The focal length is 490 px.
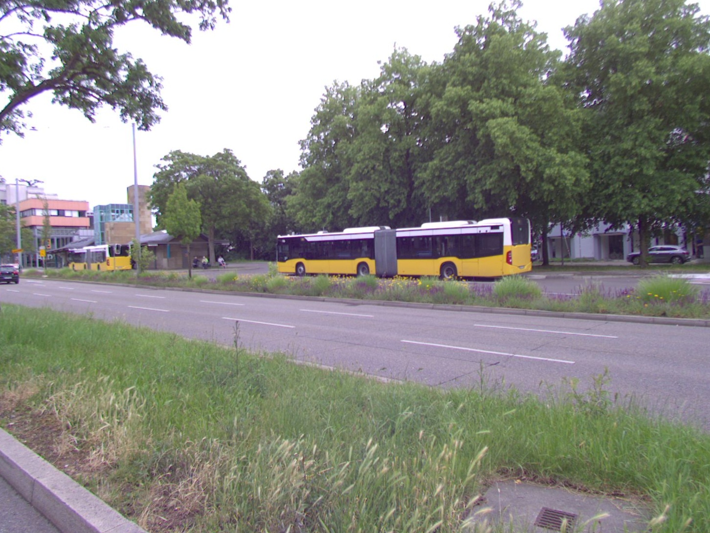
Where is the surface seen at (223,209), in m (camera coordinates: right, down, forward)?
(-13.98, -5.92, 51.10)

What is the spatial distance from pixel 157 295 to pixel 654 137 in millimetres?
26216

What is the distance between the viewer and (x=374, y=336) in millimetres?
9671

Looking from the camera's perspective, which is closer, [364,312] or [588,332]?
[588,332]

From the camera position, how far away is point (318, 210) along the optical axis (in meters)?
36.8

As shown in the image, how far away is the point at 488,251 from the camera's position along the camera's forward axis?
24316mm

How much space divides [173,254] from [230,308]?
42236 mm

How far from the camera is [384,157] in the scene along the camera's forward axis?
32.9 metres

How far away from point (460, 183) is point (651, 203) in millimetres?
9529

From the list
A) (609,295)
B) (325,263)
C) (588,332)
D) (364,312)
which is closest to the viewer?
(588,332)

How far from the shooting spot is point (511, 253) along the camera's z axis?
77.8 ft

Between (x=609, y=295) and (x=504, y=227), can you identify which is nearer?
(x=609, y=295)

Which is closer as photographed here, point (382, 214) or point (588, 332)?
point (588, 332)

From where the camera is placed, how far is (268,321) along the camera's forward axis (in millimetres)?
12414

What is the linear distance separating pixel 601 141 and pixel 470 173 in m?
7.28

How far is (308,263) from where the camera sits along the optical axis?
33268 mm

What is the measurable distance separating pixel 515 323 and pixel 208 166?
43.1 m

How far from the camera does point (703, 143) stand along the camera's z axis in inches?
1114

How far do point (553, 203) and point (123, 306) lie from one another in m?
22.6

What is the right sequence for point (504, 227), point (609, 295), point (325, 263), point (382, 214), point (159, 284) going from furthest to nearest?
point (382, 214), point (325, 263), point (159, 284), point (504, 227), point (609, 295)

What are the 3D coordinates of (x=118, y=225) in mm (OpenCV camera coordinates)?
(-33291, -5531, 66733)

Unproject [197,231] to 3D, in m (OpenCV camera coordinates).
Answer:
(-9.25, -1.97, 28.11)

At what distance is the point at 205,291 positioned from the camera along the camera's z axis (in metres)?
24.7
